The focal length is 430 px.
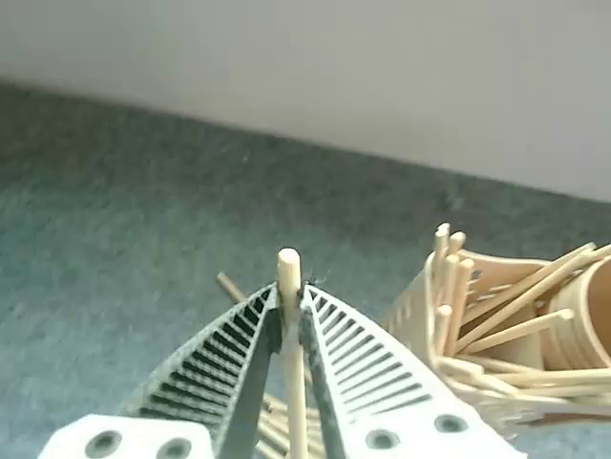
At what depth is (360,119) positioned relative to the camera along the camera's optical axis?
0.434 m

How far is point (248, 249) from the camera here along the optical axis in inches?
15.14

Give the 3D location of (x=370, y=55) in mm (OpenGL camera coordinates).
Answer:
(56, 148, -370)

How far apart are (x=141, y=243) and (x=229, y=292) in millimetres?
88

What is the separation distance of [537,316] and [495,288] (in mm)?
27

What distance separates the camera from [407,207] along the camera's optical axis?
433mm

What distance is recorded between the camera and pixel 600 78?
35.5 cm

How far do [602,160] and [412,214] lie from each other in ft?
0.648

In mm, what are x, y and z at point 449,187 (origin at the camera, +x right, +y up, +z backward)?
(150, 43, -452)

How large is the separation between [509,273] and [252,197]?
240 millimetres

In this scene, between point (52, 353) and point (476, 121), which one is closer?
point (52, 353)

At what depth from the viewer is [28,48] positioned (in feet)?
1.377

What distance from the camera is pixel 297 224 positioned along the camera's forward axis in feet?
1.326

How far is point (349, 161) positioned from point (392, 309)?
0.663 ft

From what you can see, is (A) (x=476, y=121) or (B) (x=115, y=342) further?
(A) (x=476, y=121)

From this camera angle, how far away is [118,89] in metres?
0.448

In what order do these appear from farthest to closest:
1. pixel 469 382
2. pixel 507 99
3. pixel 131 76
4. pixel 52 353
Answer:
1. pixel 131 76
2. pixel 507 99
3. pixel 52 353
4. pixel 469 382

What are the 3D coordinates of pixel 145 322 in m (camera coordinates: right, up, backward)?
(-0.126, -0.074, -0.342)

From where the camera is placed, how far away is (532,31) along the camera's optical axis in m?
0.328

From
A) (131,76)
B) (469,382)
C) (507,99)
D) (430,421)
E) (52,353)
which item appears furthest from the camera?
(131,76)

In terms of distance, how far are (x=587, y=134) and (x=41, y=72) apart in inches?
21.29

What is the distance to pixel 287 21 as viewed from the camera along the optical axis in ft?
1.163

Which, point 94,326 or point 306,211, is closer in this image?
point 94,326
